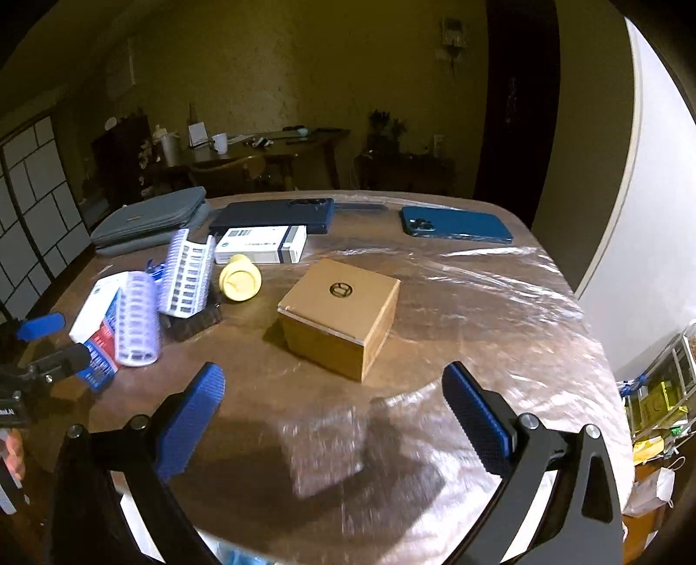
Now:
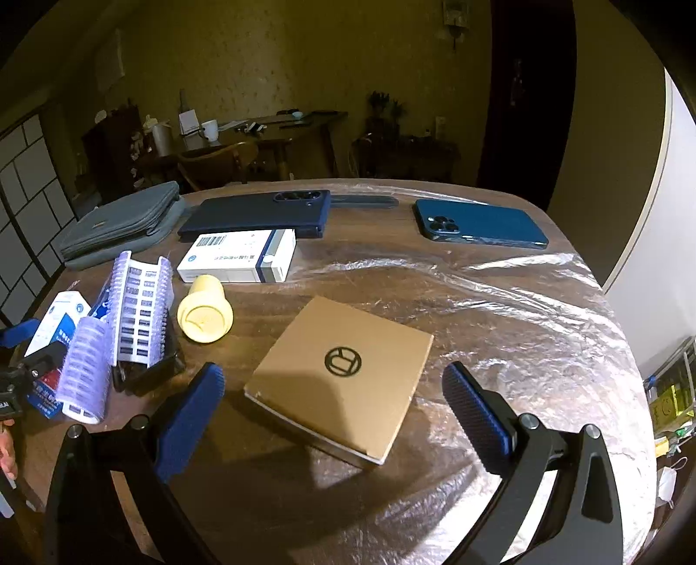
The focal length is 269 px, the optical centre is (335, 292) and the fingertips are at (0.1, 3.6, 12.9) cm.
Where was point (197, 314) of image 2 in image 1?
[235, 277]
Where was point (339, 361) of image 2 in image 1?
[339, 289]
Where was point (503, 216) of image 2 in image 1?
[474, 218]
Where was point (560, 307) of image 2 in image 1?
[516, 284]
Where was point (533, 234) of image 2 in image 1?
[500, 232]
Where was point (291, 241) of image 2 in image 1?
[303, 234]
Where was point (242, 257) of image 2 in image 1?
[266, 244]
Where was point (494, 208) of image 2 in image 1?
[467, 212]
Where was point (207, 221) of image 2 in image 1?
[233, 219]
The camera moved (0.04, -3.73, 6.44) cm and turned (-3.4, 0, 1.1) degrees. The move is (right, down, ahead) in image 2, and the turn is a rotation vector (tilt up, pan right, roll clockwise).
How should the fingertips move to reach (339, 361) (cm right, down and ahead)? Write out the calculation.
In image 1: (339, 289)
Lens distortion: small
With the camera's turn undone = (339, 289) rotated by (3.4, 0, -1.1) degrees = (339, 273)
Parallax in y = 273 - 361 = -88 px
Pixels from centre = 273 - 292 = -19 px
Depth = (focal length · move down - pixels from centre · move ahead) / parallax = (269 · (-3.73) - (-19) · 6.44) / (-88) = (-1003.37 - (-122.36)) / (-88) = -881.01 / (-88) = 10.0 cm
Right of the camera = (x - centre x) · depth / focal length = (339 - 335) · 10.0 / 269 = 0.1 cm
Down from the camera = (y - centre y) · depth / focal length = (361 - 292) · 10.0 / 269 = 2.6 cm
From the fingertips = (right, down, depth) - fingertips = (0.1, 2.6, 10.0) - (0.1, 3.6, 12.9) = (0.0, -1.0, -2.9) cm
Between the fingers? maybe
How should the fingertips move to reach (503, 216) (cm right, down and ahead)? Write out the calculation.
In image 1: (474, 218)
Lens distortion: too large to triangulate
Depth by eye ≈ 24.3 cm
Right of the camera ≈ 18.4 cm
Down from the camera ≈ -8.3 cm
From the fingertips = (right, down, depth) - fingertips = (18.4, -8.3, 24.3) - (0.1, 3.6, 12.9) = (18.3, -11.9, 11.4) cm
Between the fingers? no
